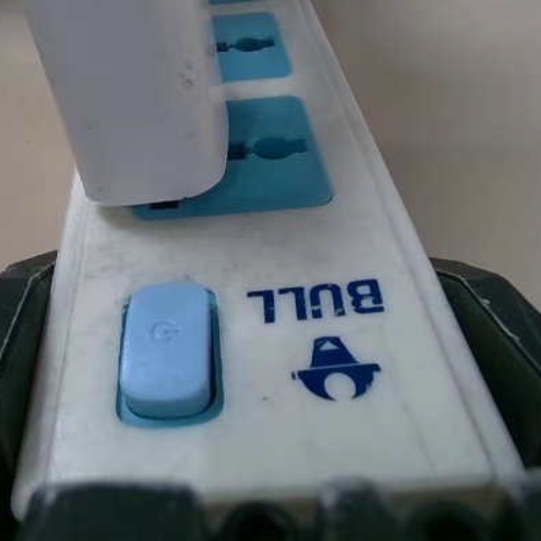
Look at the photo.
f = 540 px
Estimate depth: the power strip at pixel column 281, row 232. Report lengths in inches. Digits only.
3.1
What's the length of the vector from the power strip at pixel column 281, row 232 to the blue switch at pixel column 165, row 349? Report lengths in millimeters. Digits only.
25
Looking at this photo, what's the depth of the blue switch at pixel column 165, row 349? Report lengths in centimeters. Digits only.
6.6
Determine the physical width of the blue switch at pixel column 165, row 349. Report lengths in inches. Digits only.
0.5
